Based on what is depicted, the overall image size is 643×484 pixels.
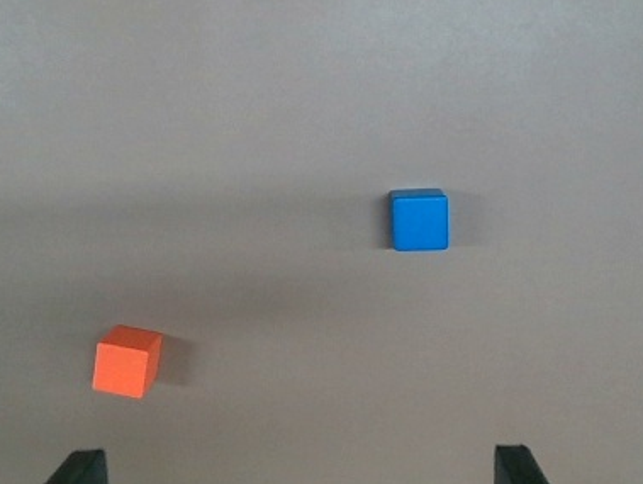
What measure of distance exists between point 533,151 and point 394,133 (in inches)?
5.28

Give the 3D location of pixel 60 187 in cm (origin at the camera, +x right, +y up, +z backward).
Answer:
(-25.7, 5.4, -65.3)

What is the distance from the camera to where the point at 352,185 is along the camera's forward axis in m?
0.635

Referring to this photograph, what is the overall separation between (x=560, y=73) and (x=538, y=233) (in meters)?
0.153

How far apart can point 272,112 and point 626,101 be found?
334 mm

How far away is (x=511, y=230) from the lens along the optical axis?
63.5cm

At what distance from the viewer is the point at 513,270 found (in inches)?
25.37

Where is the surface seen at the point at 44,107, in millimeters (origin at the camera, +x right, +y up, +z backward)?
(-266, 130, -635)

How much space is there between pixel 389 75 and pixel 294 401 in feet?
1.128

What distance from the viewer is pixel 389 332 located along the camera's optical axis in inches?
26.24

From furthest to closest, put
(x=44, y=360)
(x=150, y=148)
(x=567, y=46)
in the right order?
(x=44, y=360) > (x=150, y=148) > (x=567, y=46)

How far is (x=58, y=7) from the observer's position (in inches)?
24.10

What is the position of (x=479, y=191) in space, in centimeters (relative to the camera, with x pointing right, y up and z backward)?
(15.3, 4.9, -62.9)

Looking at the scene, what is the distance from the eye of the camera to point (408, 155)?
2.051ft

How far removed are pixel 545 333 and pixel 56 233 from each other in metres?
0.500

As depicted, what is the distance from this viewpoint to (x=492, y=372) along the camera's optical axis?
67.0 centimetres

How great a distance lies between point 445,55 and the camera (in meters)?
0.601

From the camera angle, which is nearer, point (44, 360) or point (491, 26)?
point (491, 26)

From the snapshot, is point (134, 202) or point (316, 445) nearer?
point (134, 202)

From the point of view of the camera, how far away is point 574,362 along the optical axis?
663mm

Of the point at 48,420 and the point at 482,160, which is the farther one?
the point at 48,420

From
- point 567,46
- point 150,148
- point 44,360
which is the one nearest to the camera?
point 567,46

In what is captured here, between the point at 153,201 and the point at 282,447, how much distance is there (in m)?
0.290
